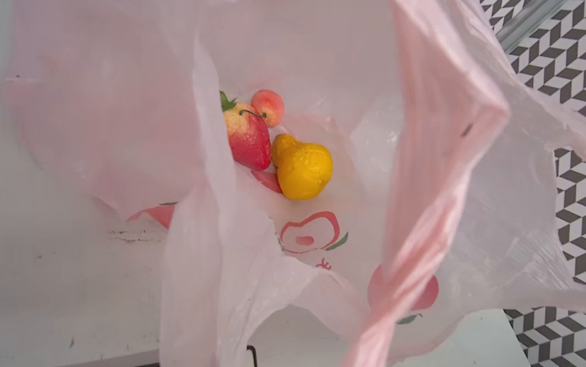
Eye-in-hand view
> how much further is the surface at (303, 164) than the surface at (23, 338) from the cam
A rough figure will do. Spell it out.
eighteen centimetres
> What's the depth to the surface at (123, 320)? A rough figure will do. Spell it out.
twenty-six centimetres
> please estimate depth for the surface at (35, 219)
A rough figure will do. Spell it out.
twenty-six centimetres
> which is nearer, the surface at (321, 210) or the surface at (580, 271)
the surface at (321, 210)
